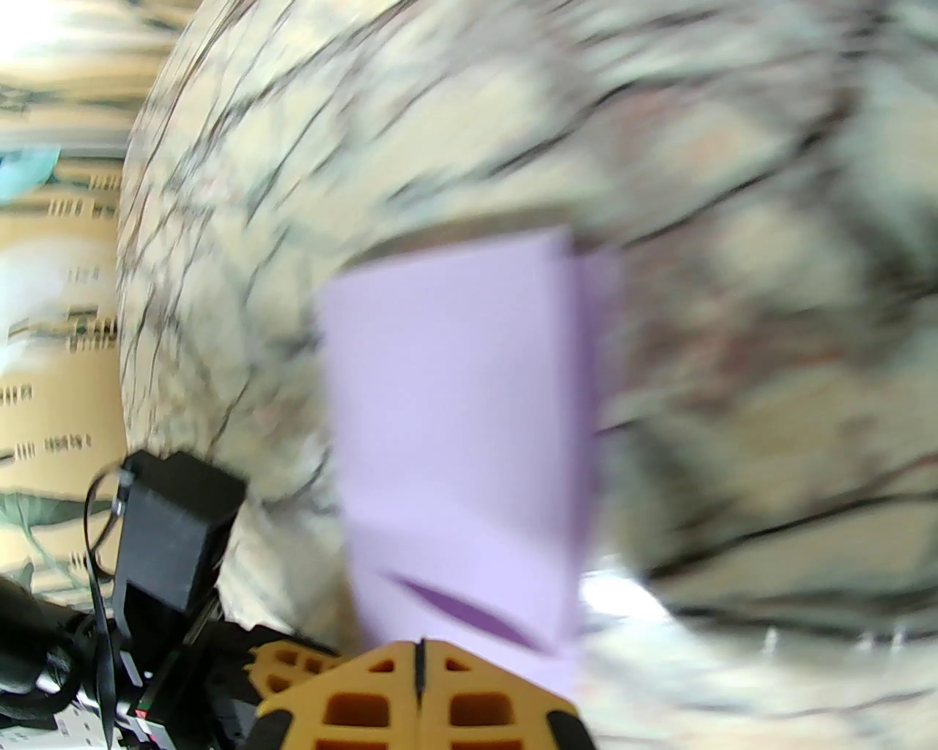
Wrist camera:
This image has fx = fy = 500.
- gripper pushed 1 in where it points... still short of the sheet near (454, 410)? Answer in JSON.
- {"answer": true}
